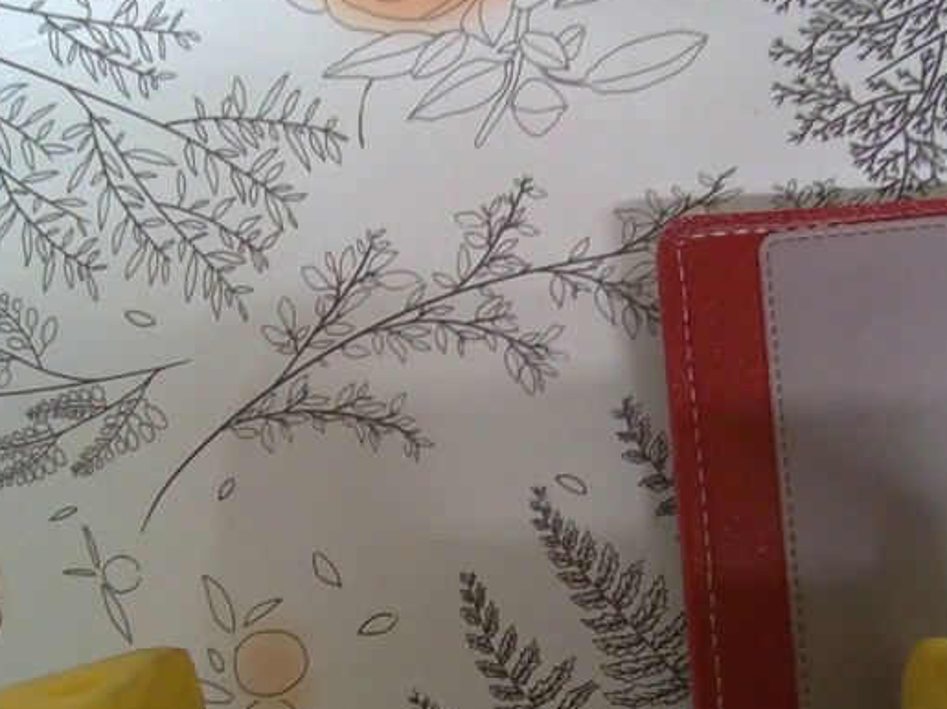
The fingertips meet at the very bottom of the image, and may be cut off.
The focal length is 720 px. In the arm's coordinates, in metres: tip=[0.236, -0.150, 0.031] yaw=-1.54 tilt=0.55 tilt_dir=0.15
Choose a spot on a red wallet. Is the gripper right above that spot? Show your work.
Red wallet: at (714, 292)
Where the gripper would land: (561, 642)
Gap right in the image ≈ 0.025 m
Gap up in the image ≈ 0.053 m
Image right, in the arm's axes = (cos(yaw), sin(yaw)) = (cos(-1.54), sin(-1.54)) = (0.031, -1.000)
Image up, in the arm's axes = (-sin(yaw), cos(yaw)) = (1.000, 0.031)
Move = gap right · image right + gap up · image up = 0.025 · (0.031, -1.000) + 0.053 · (1.000, 0.031) = (0.054, -0.023) m
Target = tip + move = (0.236, -0.150) + (0.054, -0.023) = (0.290, -0.173) m
Distance to move = √(0.054² + (-0.023)²) = 0.059 m
Lined up (within 0.02 m)? 0.059 ≥ 0.02, so no
